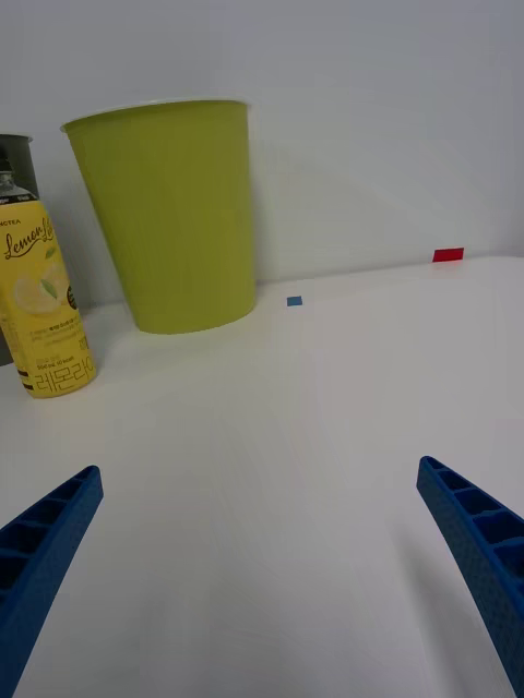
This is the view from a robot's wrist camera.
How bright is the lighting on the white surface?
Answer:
Fairly soft, with faint shadows
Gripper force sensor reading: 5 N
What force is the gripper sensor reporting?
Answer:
5 N
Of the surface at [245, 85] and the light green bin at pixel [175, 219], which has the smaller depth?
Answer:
the light green bin at pixel [175, 219]
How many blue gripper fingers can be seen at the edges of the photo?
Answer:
Two blue gripper fingers can be seen.
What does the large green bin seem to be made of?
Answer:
It seems to be made of plastic.
